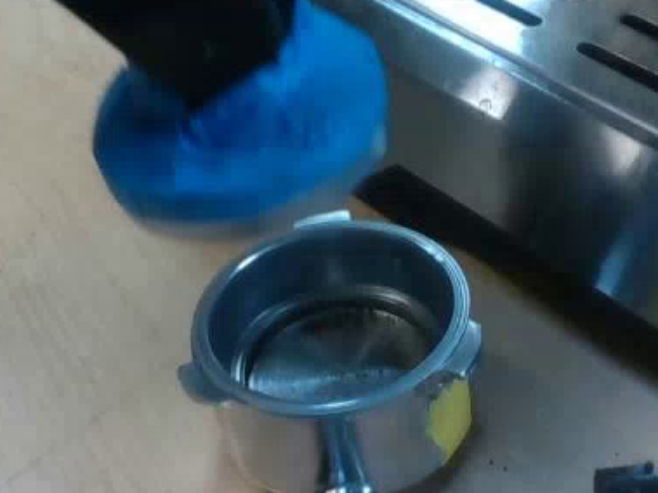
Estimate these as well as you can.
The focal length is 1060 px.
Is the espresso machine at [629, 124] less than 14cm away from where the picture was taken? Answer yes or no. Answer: no
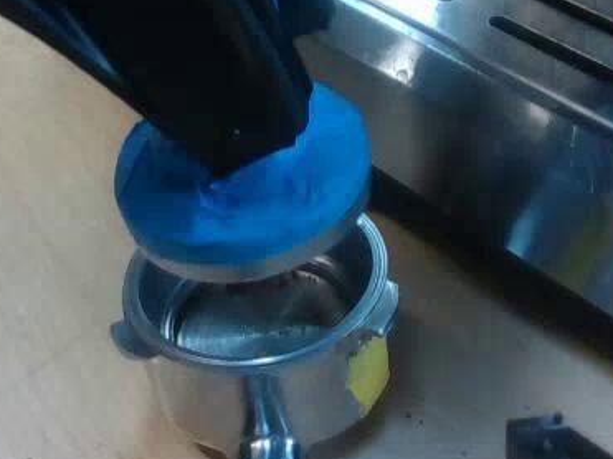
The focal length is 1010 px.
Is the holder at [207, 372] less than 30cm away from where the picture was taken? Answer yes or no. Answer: yes
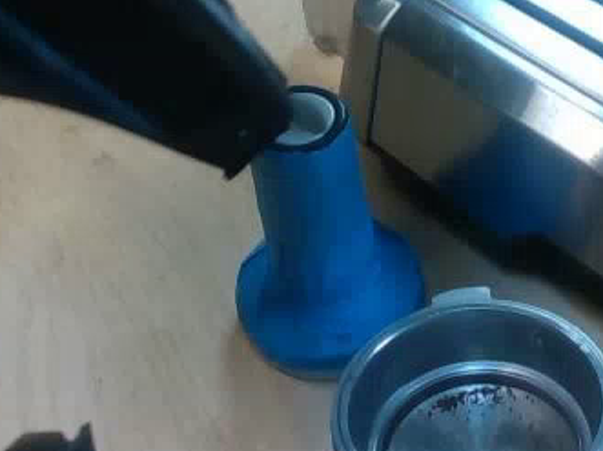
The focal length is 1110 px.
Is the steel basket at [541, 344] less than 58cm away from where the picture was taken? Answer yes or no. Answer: yes
